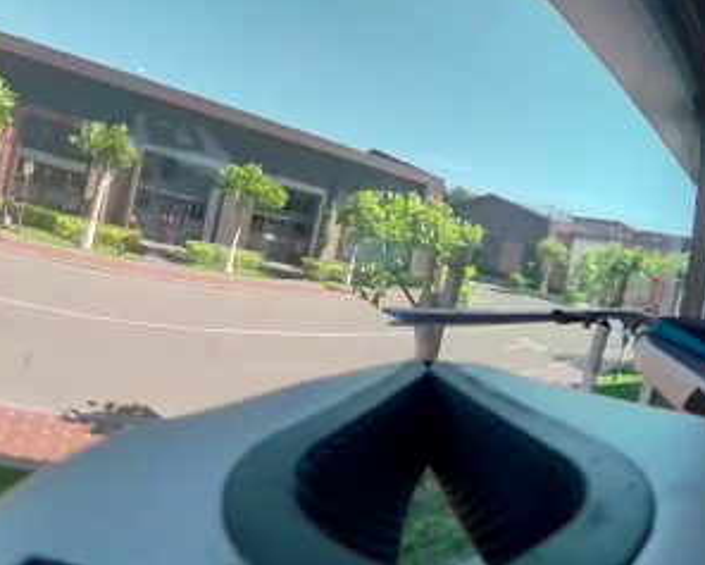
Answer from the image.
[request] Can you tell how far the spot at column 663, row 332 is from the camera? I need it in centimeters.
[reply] 19.2cm
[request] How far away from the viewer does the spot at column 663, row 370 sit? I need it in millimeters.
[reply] 178mm
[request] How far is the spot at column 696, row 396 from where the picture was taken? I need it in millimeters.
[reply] 153mm
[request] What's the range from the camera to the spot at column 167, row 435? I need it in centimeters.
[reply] 7.6cm
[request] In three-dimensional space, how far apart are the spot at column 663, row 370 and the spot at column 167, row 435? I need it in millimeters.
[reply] 251mm
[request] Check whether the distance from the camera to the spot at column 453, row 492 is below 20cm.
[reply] yes
